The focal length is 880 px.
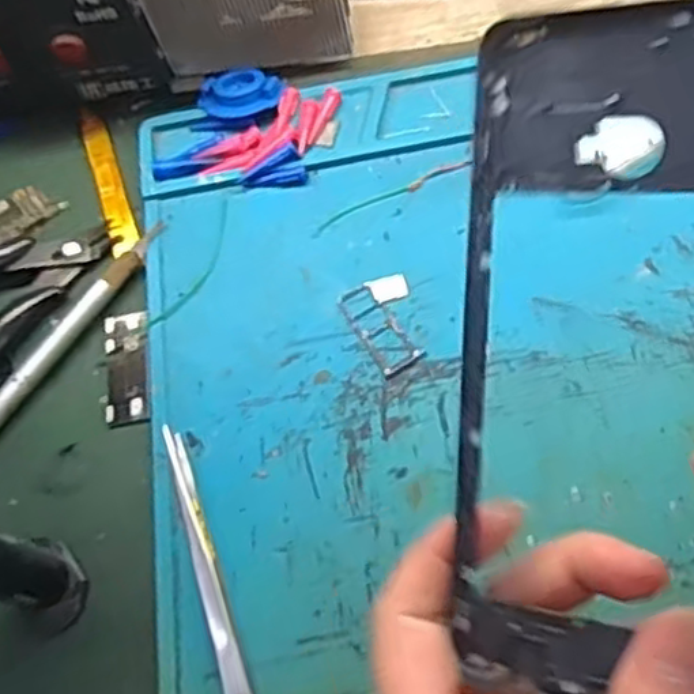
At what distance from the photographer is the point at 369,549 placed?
12.22 inches

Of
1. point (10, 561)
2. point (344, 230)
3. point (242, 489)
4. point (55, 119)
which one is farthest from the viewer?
point (55, 119)

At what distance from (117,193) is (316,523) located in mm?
166

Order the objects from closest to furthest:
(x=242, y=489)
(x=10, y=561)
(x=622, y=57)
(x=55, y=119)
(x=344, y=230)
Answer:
(x=622, y=57), (x=10, y=561), (x=242, y=489), (x=344, y=230), (x=55, y=119)

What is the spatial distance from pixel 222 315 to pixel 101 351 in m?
0.047

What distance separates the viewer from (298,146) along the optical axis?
0.369 meters

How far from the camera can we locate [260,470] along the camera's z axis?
326 mm

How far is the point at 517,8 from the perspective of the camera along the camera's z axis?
389 mm

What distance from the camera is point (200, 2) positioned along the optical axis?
1.167ft

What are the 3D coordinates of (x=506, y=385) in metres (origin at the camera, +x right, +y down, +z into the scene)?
(0.059, 0.014, 0.319)

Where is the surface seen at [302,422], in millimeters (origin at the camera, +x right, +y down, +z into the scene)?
(-15, 27, 331)

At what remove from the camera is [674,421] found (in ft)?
1.007

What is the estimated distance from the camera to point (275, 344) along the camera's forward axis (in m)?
0.346

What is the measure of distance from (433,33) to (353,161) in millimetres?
81

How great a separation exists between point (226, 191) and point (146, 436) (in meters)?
0.105

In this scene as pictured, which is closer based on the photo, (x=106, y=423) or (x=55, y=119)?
(x=106, y=423)

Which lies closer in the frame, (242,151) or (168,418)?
(168,418)

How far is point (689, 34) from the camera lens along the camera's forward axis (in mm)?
201

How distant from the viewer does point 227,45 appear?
0.377 m

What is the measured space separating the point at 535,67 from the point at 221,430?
17.9 centimetres

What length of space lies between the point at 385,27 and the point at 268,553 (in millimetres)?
238

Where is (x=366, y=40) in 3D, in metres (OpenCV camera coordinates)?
(0.009, -0.142, 0.399)
